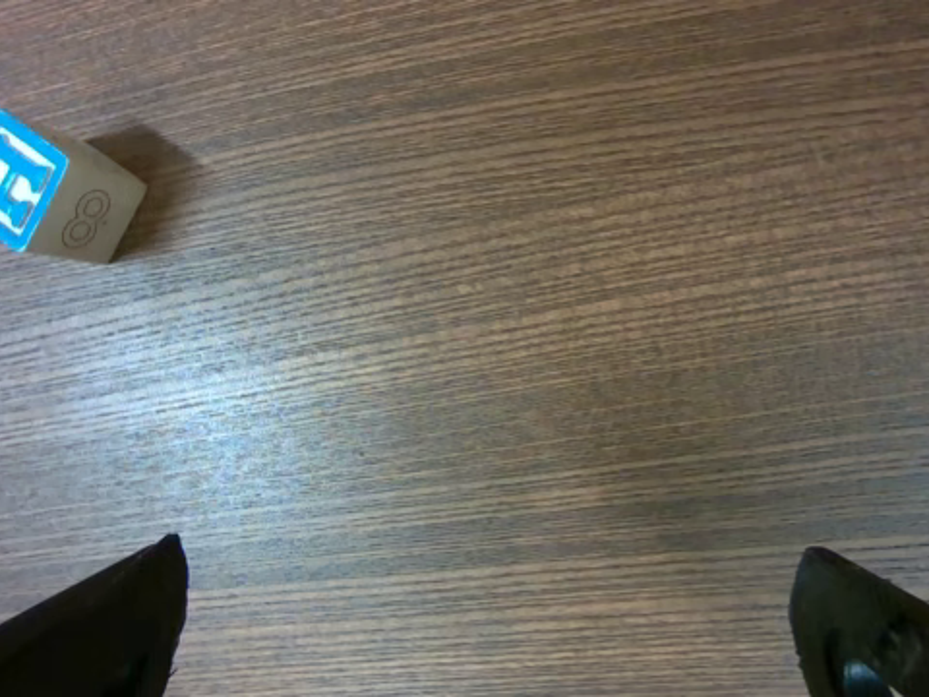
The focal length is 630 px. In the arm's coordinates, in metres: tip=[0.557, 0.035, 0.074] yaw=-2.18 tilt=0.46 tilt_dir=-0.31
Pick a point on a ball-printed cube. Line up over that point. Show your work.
Ball-printed cube: pixel (41, 190)
Going straight down, the gripper lands at: (533, 474)
Offset right in the picture ≈ -0.136 m
Offset up in the picture ≈ 0.078 m
Picture right, in the arm's axes = (cos(yaw), sin(yaw)) = (cos(-2.18), sin(-2.18)) = (-0.572, -0.820)
Picture up, in the arm's axes = (-sin(yaw), cos(yaw)) = (0.820, -0.572)
Move = offset right × picture right + offset up × picture up = -0.136 × (-0.572, -0.820) + 0.078 × (0.820, -0.572) = (0.142, 0.067) m
New position = tip + move = (0.557, 0.035) + (0.142, 0.067) = (0.699, 0.102) m
Distance to move = √(0.142² + 0.067²) = 0.157 m
Lined up before moving (within 0.02 m)? 0.157 ≥ 0.02, so no
